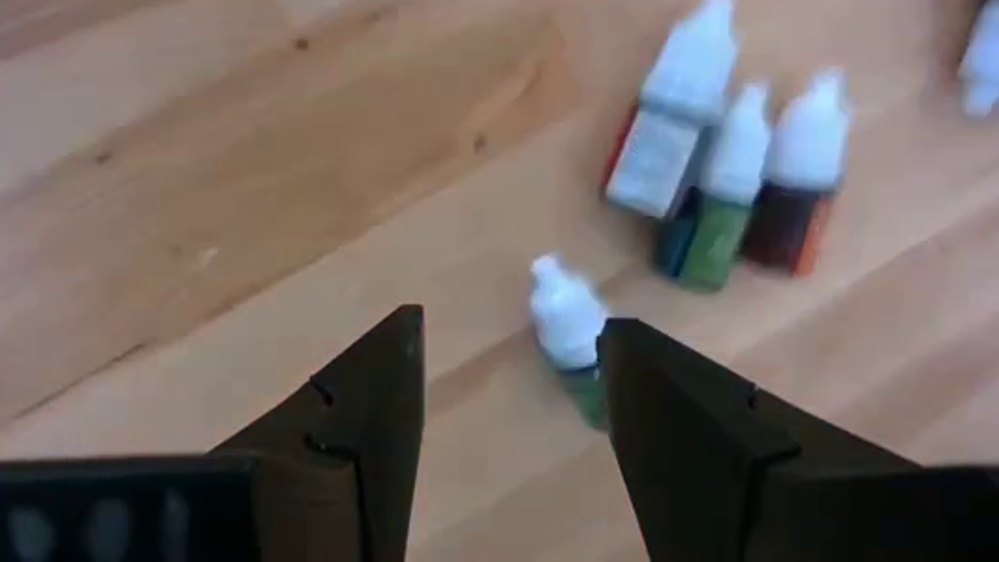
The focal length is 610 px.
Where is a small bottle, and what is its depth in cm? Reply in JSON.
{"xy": [806, 160], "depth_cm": 13.9}
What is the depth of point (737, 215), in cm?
13.6
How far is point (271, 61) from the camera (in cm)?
11.7
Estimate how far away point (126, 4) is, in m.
0.108
